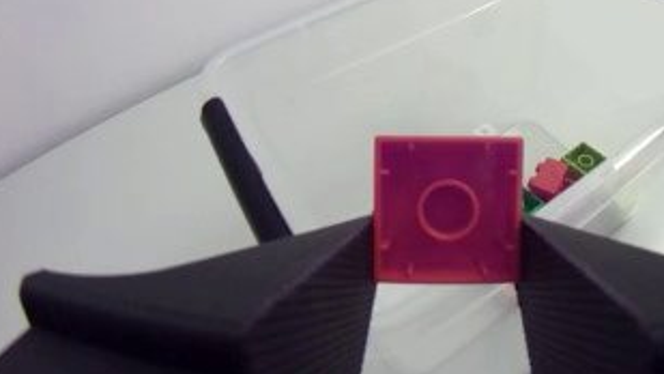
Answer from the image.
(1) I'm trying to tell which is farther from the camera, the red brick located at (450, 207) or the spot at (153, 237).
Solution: the spot at (153, 237)
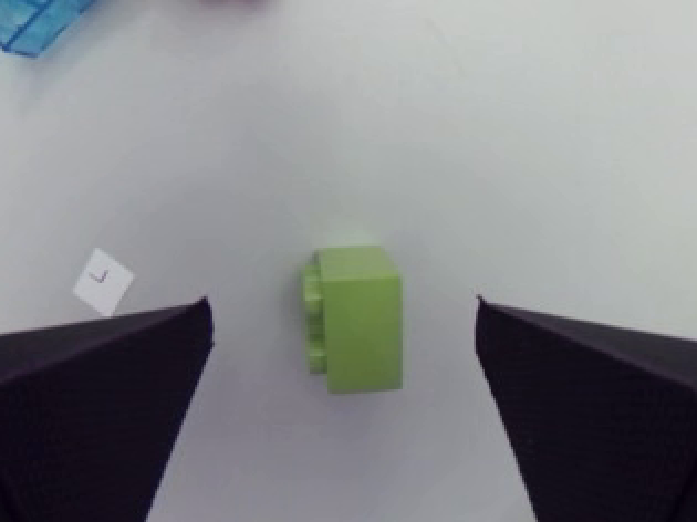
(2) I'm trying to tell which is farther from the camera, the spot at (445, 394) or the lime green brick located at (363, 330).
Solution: the spot at (445, 394)
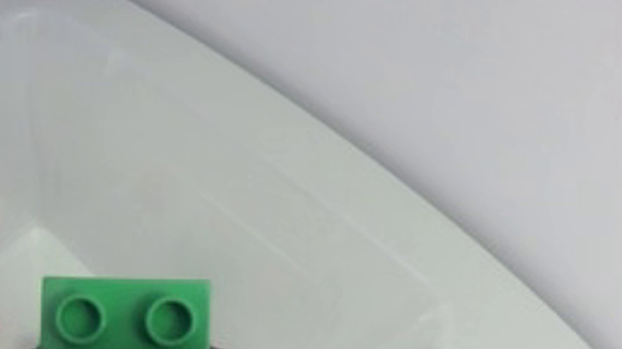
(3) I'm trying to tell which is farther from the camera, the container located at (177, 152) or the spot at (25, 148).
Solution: the spot at (25, 148)
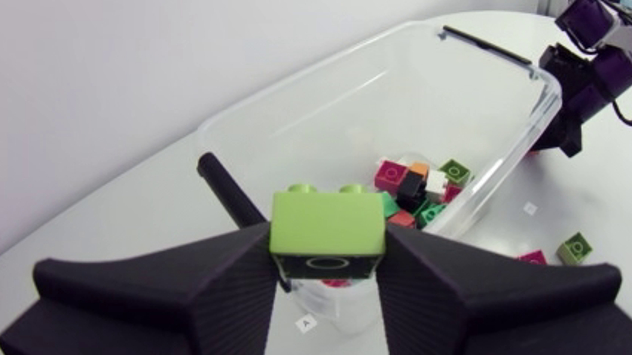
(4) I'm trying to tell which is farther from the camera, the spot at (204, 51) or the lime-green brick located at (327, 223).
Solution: the spot at (204, 51)
